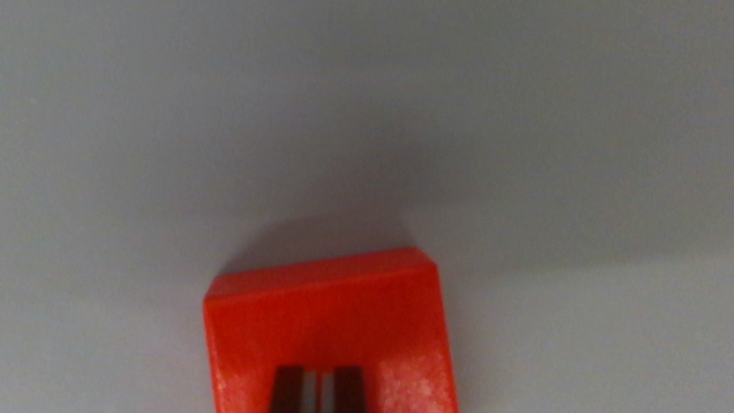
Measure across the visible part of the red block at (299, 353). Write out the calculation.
Physical size ≈ 4.5 cm
Edge pixels: (210, 365), (447, 335)
Size in the image = √((447 − 210)² + (365 − 335)²) = 239 px
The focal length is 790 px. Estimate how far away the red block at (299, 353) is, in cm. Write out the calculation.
Distance = focal length × physical size / size in the image = 790 × 4.5 / 239 = 14.9 cm
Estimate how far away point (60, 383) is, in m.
0.17
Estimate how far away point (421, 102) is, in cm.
16.9
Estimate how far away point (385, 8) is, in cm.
16.8
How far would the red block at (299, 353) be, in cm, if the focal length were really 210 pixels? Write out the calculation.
Distance = focal length × physical size / size in the image = 210 × 4.5 / 239 = 4.0 cm
